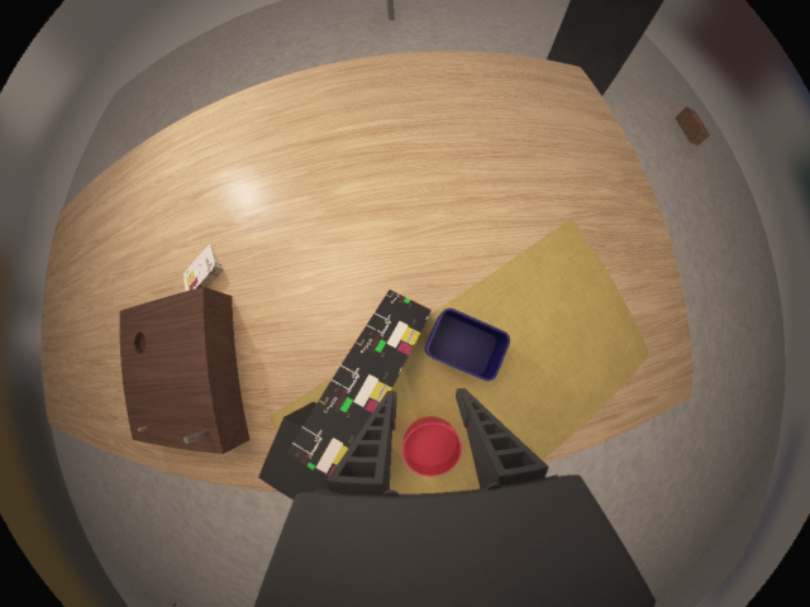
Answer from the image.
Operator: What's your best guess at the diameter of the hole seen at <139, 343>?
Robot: 0.034 m
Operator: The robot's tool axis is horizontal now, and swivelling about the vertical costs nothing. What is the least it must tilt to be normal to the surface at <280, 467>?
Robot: 90 deg
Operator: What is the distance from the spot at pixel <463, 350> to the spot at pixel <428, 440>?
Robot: 0.120 m
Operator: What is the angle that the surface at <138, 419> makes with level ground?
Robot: 0 deg
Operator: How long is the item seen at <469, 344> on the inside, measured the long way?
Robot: 0.078 m
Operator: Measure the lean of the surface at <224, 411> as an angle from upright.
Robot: 0 deg
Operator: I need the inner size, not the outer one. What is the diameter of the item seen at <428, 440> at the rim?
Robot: 0.065 m
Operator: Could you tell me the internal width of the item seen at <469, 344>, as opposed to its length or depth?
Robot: 0.053 m
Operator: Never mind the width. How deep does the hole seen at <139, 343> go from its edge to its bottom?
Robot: 0.014 m
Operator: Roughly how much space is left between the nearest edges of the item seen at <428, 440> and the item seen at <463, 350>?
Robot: 0.064 m
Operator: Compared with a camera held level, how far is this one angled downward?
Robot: 81 deg
